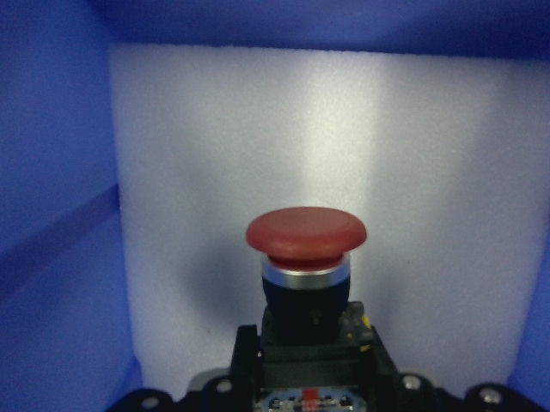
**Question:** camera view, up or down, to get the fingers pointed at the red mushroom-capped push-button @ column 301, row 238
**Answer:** up

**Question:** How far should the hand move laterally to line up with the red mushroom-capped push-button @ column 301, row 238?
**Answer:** 0.4 centimetres left

